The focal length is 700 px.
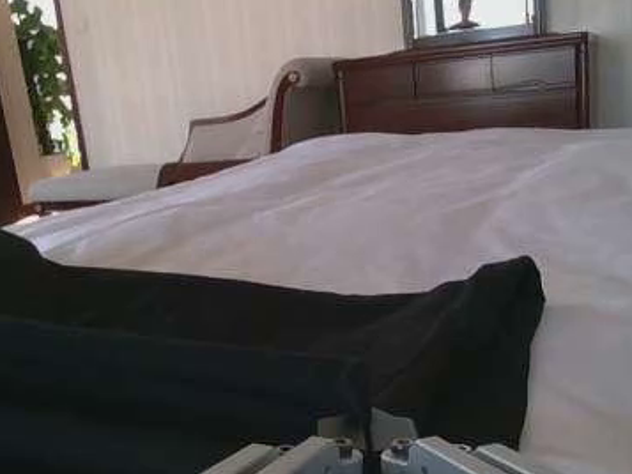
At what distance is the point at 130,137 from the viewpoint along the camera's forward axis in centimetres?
461.4

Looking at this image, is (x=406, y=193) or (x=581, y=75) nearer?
(x=406, y=193)

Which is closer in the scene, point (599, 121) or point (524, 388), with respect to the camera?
point (524, 388)

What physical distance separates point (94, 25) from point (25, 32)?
3.971 feet

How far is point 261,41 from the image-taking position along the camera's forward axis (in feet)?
13.278

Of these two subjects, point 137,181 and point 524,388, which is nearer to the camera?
point 524,388

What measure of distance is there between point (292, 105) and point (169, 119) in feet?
4.642

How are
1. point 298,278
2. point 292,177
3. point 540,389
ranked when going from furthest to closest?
1. point 292,177
2. point 298,278
3. point 540,389

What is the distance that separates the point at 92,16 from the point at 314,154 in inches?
146.06

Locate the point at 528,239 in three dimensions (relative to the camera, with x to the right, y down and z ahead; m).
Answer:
(0.187, 0.003, 0.606)

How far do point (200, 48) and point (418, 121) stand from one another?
1.635 meters

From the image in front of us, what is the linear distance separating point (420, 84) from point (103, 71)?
92.42 inches

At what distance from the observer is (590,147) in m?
1.014

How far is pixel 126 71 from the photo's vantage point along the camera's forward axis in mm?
4508

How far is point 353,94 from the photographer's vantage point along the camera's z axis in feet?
11.038

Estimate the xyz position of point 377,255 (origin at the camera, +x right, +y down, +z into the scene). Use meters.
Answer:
(0.054, 0.017, 0.609)

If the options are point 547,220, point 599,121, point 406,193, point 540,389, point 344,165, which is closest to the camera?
point 540,389

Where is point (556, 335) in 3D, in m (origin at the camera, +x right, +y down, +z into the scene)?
(0.137, 0.056, 0.389)

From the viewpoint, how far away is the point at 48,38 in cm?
540.6

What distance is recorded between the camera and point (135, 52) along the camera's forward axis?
4447 millimetres

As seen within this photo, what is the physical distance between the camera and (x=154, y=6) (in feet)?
14.112

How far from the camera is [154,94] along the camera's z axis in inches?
175.15

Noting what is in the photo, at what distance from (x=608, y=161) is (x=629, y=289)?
46.3 centimetres
